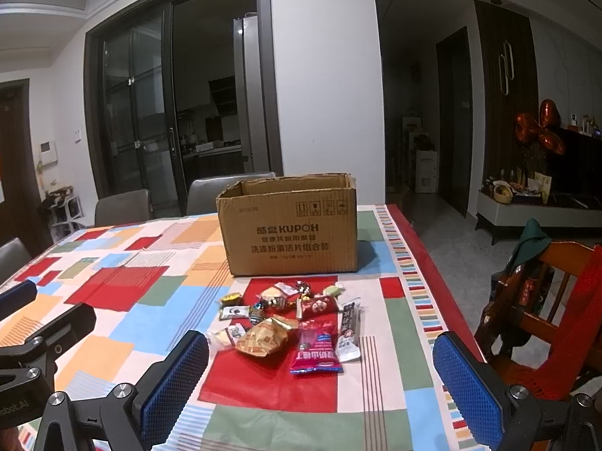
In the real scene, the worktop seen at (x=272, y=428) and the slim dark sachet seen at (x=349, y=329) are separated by 155 millimetres, point to point.
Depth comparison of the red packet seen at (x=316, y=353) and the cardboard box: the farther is the cardboard box.
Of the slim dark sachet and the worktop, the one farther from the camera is the slim dark sachet.
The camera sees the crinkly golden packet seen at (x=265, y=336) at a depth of 309 millimetres.
